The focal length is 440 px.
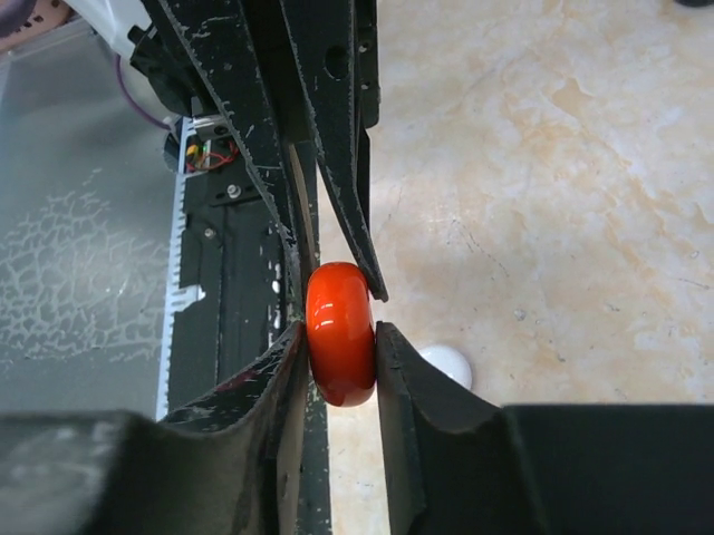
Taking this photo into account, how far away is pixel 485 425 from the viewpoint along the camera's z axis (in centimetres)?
4.1

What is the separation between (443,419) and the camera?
0.071 metres

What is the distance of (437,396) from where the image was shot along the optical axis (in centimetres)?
8.4

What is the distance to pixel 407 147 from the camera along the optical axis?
418 mm

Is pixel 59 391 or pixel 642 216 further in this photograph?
pixel 59 391

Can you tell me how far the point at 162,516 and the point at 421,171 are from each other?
0.393 m

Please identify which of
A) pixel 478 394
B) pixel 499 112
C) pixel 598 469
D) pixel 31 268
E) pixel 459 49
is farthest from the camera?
pixel 31 268

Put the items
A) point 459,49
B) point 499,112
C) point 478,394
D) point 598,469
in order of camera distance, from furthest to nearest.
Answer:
point 459,49 → point 499,112 → point 478,394 → point 598,469

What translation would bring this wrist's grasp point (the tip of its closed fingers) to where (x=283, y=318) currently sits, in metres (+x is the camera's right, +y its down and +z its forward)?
(-0.063, 0.023, 0.254)

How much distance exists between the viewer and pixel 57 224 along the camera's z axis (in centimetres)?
53.1

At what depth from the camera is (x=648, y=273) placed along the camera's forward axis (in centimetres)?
32.0

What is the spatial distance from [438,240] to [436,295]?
50mm

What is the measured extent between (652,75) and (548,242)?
17.3cm

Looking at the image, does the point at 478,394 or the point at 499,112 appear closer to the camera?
the point at 478,394

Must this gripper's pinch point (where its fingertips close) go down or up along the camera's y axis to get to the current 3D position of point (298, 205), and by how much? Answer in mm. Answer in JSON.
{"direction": "up", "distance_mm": 41}

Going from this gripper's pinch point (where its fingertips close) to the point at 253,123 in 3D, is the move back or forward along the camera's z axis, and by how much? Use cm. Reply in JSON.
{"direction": "back", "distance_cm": 2.0}

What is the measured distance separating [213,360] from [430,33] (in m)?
0.395

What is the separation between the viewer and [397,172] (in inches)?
16.27

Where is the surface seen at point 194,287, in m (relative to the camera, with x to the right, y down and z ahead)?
(-0.162, 0.016, 0.437)

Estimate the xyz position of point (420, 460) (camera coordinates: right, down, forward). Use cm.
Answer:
(0.9, 2.6, 6.0)

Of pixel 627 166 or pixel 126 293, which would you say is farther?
pixel 126 293

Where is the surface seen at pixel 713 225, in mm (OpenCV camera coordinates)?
(261, -33, 316)

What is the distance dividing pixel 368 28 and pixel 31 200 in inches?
23.92

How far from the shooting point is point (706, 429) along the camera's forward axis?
33 millimetres

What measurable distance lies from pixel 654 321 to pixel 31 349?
1.966ft

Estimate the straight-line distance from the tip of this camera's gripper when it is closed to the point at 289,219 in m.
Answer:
0.042

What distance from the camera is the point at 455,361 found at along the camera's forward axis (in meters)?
0.326
